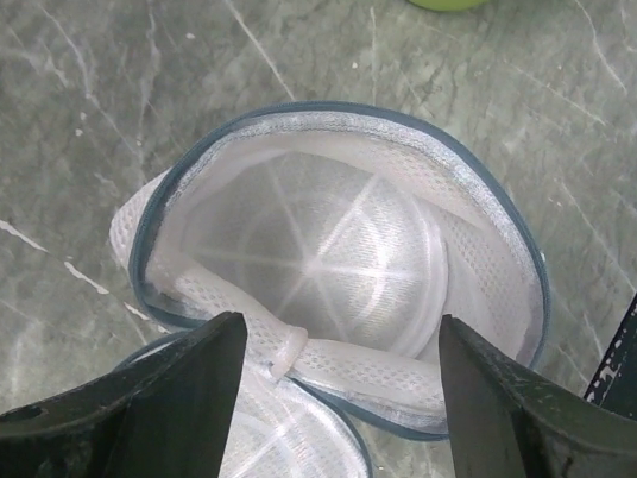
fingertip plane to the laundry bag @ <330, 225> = 14 cm
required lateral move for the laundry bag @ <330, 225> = left
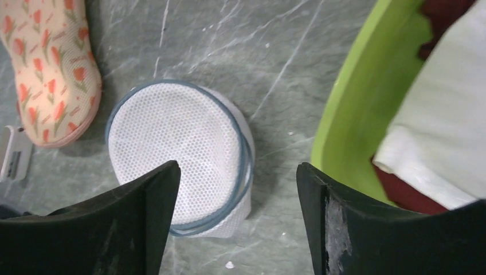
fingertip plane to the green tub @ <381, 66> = 12 cm
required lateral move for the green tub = right
